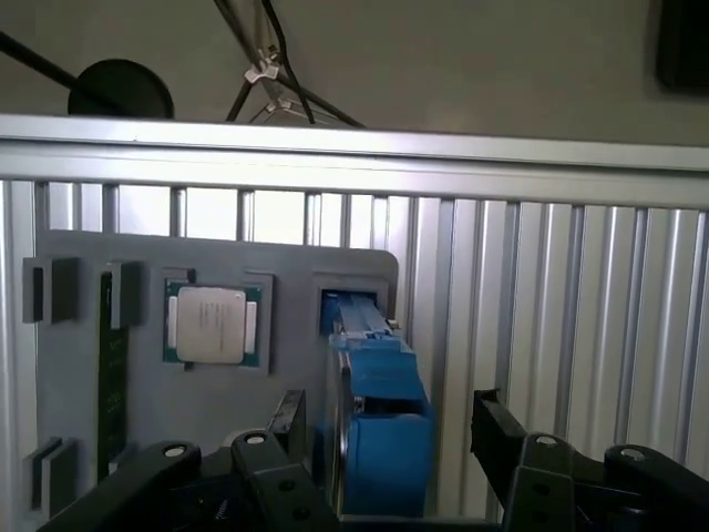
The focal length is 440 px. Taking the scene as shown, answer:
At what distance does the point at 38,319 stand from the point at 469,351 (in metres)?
0.24

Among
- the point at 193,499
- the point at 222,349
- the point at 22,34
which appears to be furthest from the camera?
the point at 22,34

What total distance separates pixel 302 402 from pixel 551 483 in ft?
0.27

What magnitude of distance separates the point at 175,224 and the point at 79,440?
0.458 ft

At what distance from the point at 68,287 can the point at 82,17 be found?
113.0 cm

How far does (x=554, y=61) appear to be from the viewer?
108.0 centimetres

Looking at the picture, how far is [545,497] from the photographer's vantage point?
0.08 metres

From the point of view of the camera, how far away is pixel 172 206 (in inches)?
10.09

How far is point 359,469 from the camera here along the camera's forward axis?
0.11 meters

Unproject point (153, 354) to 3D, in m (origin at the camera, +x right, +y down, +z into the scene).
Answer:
(-0.116, 0.047, 0.252)

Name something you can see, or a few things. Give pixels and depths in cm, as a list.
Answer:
- square silver chip (211, 326): 24.3 cm
- blue bracket (383, 442): 10.8 cm

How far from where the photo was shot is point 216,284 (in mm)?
250

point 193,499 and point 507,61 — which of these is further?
point 507,61

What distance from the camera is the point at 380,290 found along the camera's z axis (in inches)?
9.93

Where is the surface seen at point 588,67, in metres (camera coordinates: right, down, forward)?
(0.586, -0.512, 1.084)

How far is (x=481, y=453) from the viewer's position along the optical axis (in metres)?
0.14

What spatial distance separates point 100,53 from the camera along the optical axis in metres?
1.05

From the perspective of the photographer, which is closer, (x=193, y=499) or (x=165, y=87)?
(x=193, y=499)
